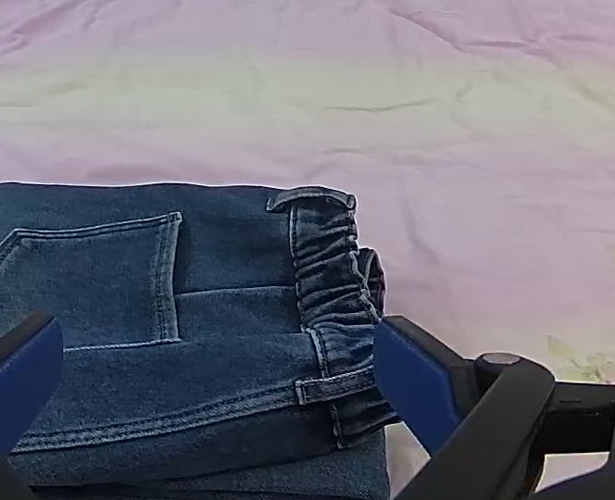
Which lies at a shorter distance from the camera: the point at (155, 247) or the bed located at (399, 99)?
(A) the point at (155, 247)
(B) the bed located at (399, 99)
A
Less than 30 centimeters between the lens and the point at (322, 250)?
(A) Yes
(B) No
B
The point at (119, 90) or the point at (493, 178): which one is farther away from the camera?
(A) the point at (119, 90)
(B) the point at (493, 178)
A
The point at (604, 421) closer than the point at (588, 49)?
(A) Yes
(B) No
A
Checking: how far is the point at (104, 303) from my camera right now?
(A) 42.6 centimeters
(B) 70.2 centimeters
A
